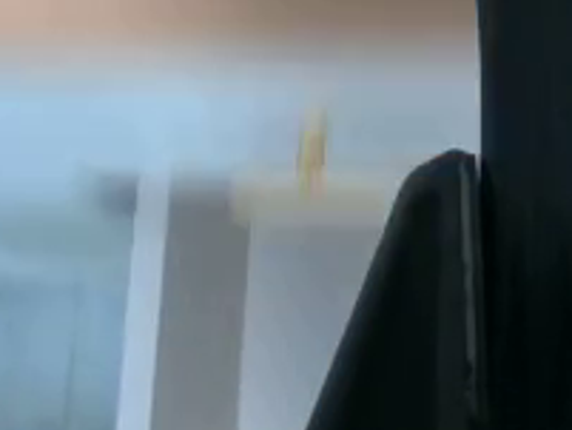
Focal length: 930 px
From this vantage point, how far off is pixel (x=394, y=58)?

9.0in

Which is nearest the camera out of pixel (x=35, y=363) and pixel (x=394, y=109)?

pixel (x=394, y=109)

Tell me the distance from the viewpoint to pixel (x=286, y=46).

9.2in

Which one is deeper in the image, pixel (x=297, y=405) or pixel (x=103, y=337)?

pixel (x=103, y=337)

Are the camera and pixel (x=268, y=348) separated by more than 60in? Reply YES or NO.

NO

